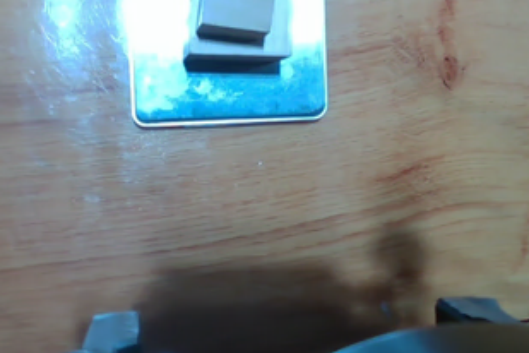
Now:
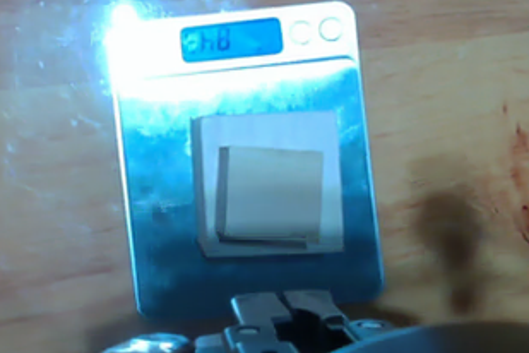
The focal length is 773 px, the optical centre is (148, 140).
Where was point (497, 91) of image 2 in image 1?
out of view
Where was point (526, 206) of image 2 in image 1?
[447, 58]
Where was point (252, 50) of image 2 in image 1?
out of view
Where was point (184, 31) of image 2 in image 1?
out of view
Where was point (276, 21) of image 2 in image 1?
out of view
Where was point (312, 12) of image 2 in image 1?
out of view
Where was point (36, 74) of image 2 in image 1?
out of view
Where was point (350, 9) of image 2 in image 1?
out of view
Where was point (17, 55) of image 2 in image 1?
out of view
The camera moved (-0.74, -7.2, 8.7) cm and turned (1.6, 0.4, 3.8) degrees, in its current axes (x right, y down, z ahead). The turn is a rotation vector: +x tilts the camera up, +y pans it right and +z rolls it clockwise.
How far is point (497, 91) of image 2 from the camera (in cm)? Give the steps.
In image 1: out of view, so can't triangulate
Estimated depth ≈ 33.8 cm
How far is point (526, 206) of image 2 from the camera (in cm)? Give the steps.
In image 1: (447, 58)
Lens distortion: small
Without the rotation = (447, 58) rotated by (-1.6, -0.4, -3.8) degrees = (435, 61)
Disparity in y = 61 - 206 = -145 px
Pixels from centre = 61 - 140 = -79 px
Depth = (focal length · move down - pixels from centre · move ahead) / disparity = (773 · (-7.2) - (-79) · 8.7) / (-145) = (-5565.6 - (-687.3)) / (-145) = -4878.3 / (-145) = 33.6 cm
